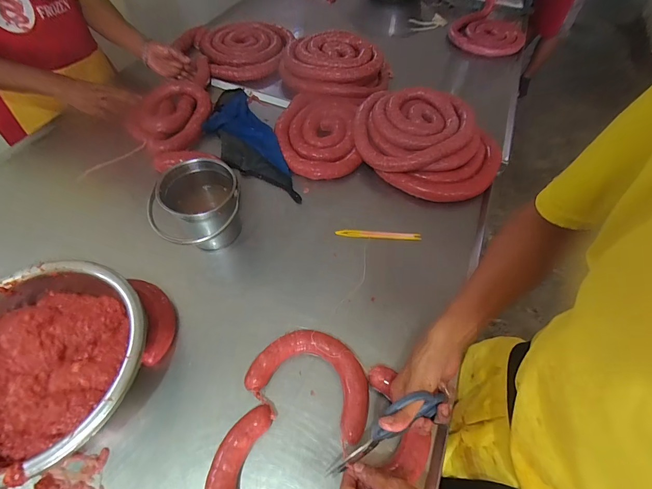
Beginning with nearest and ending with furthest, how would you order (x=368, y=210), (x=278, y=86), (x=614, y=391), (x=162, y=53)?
1. (x=614, y=391)
2. (x=368, y=210)
3. (x=162, y=53)
4. (x=278, y=86)

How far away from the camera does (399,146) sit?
77.1cm

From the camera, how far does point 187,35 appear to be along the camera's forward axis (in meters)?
0.98

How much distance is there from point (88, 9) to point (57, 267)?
2.420 ft

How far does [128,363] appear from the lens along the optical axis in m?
0.44

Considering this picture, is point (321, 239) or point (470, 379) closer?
point (470, 379)

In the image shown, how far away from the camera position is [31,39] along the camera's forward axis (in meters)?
0.77

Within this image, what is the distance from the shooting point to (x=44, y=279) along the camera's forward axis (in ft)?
1.70

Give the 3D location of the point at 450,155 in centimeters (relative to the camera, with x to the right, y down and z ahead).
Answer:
(29.1, -20.8, 76.9)

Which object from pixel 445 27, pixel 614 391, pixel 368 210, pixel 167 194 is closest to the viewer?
pixel 614 391

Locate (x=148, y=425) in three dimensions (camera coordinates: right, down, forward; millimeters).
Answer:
(-264, 269, 488)

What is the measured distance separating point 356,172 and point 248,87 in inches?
16.78

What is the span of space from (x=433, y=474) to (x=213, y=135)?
82.6cm

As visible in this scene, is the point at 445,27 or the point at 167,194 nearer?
the point at 167,194

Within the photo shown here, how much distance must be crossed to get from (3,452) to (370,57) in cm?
109.8

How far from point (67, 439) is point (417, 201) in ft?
2.35

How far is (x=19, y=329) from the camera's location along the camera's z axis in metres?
0.49

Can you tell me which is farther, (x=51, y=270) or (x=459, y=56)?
(x=459, y=56)

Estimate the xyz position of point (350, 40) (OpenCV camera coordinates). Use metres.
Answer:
(0.072, -0.596, 0.963)

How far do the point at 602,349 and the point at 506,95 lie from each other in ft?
4.18

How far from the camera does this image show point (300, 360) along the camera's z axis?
1.822 ft

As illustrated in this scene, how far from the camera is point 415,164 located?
742mm

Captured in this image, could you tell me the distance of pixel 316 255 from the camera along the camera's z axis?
0.69 metres
